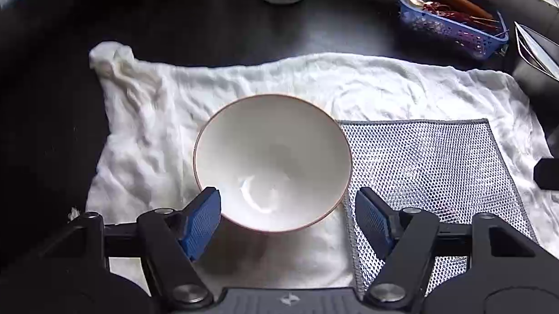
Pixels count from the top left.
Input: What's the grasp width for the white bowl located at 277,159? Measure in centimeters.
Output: 11.1 cm
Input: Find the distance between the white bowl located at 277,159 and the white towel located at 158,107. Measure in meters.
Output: 0.129 m
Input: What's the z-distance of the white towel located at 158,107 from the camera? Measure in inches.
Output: 12.3 in
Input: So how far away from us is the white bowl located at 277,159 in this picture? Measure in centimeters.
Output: 27.6 cm
